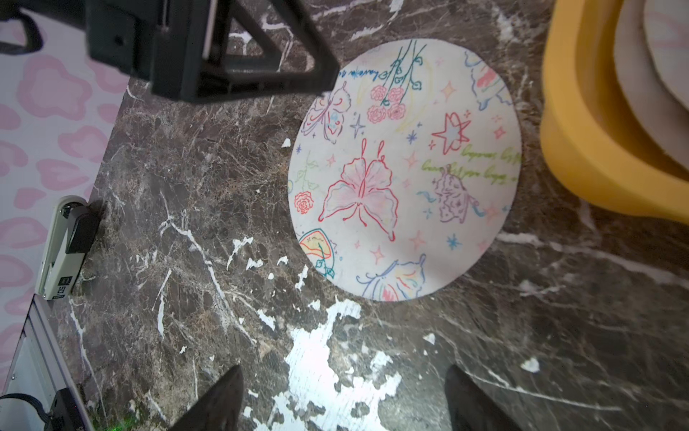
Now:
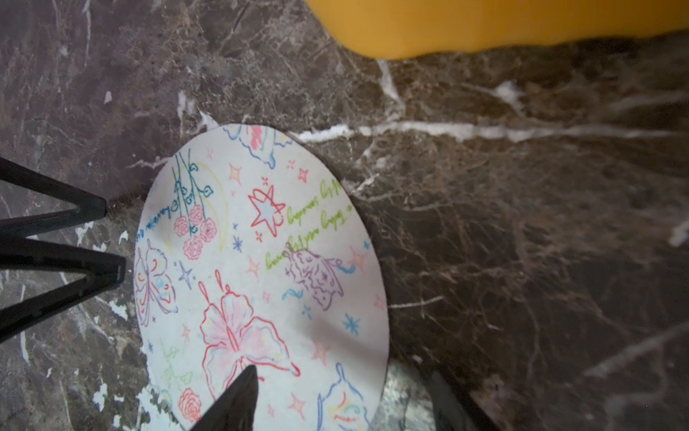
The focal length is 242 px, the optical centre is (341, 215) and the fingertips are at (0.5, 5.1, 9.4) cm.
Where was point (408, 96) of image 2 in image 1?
[606, 230]
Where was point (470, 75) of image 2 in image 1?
[676, 233]
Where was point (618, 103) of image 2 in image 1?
out of view
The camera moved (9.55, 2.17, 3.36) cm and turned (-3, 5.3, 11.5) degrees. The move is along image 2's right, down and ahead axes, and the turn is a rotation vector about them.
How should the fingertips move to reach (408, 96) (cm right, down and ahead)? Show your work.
In image 1: (606, 230)
Lens distortion: small
Without the rotation = (606, 230) rotated by (3, -5.3, -11.5) degrees = (559, 170)
Disparity in x = 559 - 408 = 151 px
Pixels from centre = 559 - 341 = 218 px
Depth = (focal length × move right - pixels from centre × move ahead) / disparity = (242 × 9.55 - 218 × 3.36) / 151 = (2311.1 - 732.48) / 151 = 1578.62 / 151 = 10.5 cm
Right of the camera ≈ 2.9 cm
Down from the camera ≈ -4.8 cm
From the fingertips = (right, down, depth) - fingertips = (2.9, -4.8, 10.5) - (0.5, 5.1, 9.4) = (2.4, -9.9, 1.1) cm
Is that point where the fingertips would close? no
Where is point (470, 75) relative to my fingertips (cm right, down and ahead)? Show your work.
In image 1: (676, 233)
Lens distortion: small
Without the rotation = (676, 233) rotated by (3, -5.3, -11.5) degrees = (615, 161)
Disparity in x = 615 - 470 = 145 px
Pixels from centre = 615 - 341 = 274 px
Depth = (focal length × move right - pixels from centre × move ahead) / disparity = (242 × 9.55 - 274 × 3.36) / 145 = (2311.1 - 920.64) / 145 = 1390.46 / 145 = 9.6 cm
Right of the camera ≈ 5.1 cm
Down from the camera ≈ -5.2 cm
From the fingertips = (right, down, depth) - fingertips = (5.1, -5.2, 9.6) - (0.5, 5.1, 9.4) = (4.6, -10.3, 0.2) cm
Is that point where the fingertips would close? no
